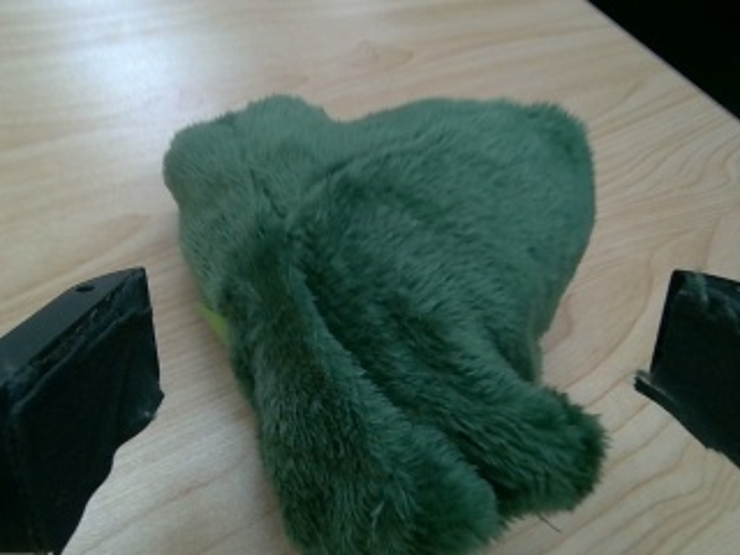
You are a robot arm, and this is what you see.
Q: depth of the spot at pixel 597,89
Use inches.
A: 11.6 inches or so.
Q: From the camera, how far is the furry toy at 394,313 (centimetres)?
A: 9.3 centimetres or so.
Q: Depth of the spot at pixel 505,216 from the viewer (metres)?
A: I'd estimate 0.112 metres.
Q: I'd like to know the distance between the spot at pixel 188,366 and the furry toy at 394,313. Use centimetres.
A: Just about 8.7 centimetres.
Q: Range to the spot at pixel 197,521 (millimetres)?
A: 130 millimetres or so.
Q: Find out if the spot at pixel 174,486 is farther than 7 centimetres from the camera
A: Yes
